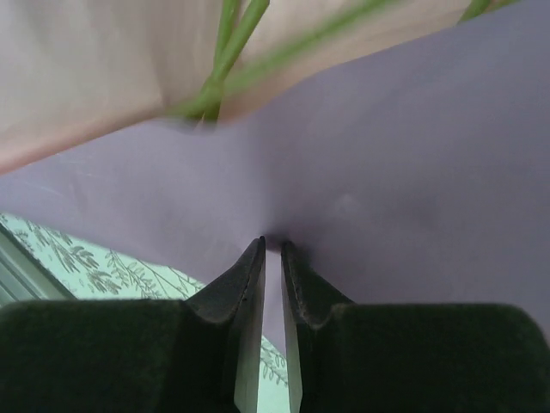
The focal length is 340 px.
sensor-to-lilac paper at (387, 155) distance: 0.124 metres
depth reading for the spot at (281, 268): 0.153 metres
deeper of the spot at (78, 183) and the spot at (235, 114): the spot at (78, 183)
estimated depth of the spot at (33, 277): 0.275 metres
